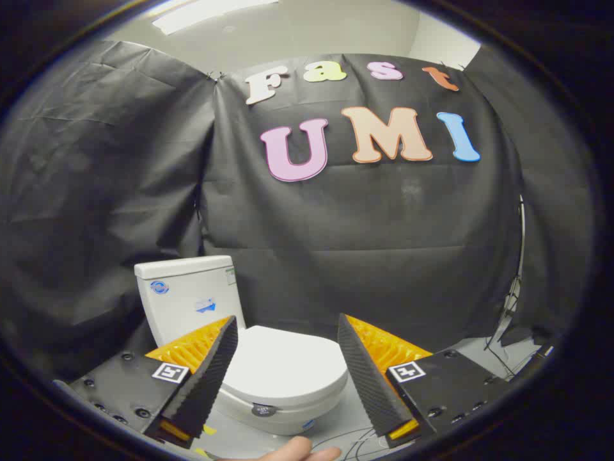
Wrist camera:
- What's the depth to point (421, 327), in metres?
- Depth: 0.683 m.
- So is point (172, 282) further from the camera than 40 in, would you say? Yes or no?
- No
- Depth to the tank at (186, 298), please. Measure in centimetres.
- Its depth is about 51.1 cm.
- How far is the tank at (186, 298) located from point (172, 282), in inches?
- The distance is about 2.8 in.
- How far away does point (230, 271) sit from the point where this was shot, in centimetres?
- About 69.4 cm.
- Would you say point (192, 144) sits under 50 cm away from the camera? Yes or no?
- No
